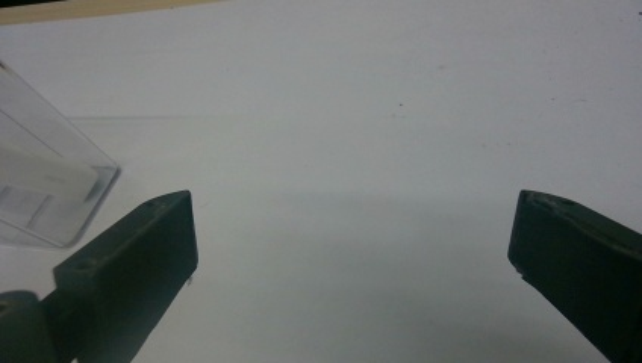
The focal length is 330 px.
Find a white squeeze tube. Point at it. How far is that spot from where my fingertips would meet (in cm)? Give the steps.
Where the fingertips would meet: at (346, 200), depth ≈ 11.2 cm
White squeeze tube: at (37, 171), depth ≈ 16.5 cm
Forward = object depth - fingertip depth = 16.5 - 11.2 = 5.3 cm
Right of the fingertips ≈ -15.2 cm
Down from the fingertips ≈ -1.1 cm
Total distance = sqrt(forward^2 + right^2 + down^2) = sqrt(5.3^2 + (-15.2)^2 + (-1.1)^2) = 16.1 cm
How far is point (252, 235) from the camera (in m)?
0.17
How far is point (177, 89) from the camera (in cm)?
25.2
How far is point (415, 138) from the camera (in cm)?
18.0
